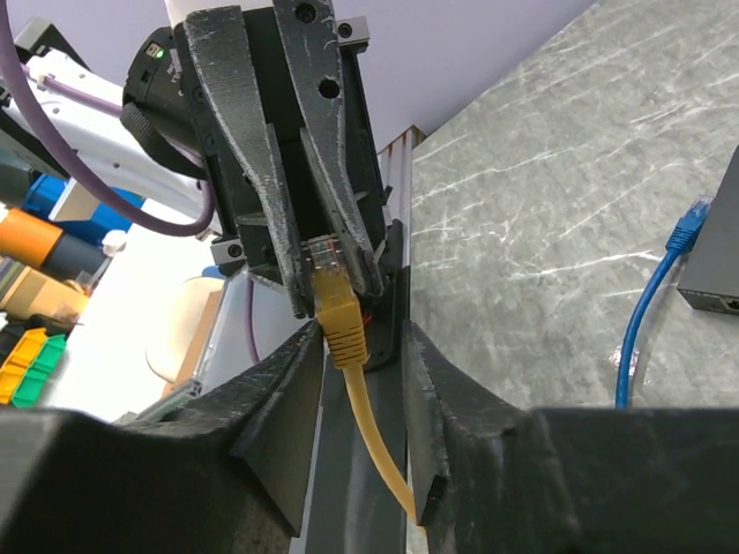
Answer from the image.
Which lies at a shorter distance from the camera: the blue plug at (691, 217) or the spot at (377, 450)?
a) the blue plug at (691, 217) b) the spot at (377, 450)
b

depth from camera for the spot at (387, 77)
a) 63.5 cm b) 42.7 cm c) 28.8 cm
a

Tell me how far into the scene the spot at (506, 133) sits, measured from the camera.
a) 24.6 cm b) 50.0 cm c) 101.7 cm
b

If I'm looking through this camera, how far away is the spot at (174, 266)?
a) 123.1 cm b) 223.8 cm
b

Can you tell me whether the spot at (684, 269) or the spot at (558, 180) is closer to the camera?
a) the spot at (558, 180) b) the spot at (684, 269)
b

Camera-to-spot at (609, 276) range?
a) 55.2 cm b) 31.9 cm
b

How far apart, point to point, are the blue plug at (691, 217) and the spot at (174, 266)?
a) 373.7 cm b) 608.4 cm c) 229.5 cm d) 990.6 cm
c

